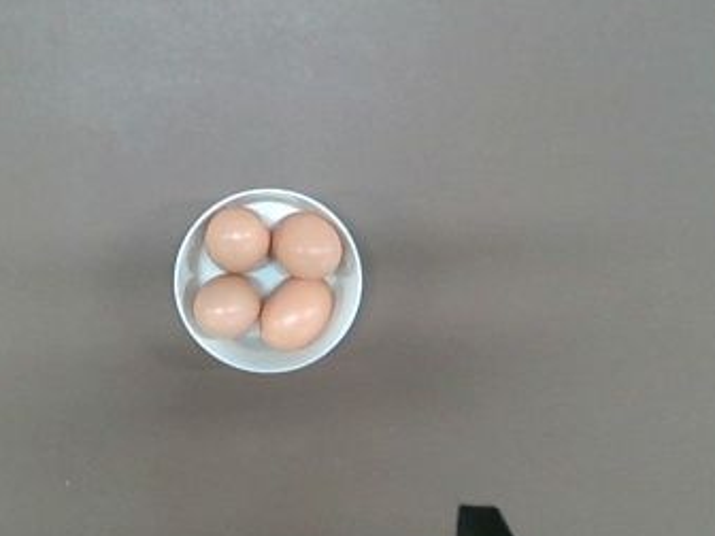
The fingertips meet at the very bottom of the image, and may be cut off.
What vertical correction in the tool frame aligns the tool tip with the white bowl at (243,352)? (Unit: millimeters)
67 mm down
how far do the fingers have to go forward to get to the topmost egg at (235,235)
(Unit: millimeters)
352 mm
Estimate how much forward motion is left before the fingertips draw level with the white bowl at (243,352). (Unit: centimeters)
36.6 cm
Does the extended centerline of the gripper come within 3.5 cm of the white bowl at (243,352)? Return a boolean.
false
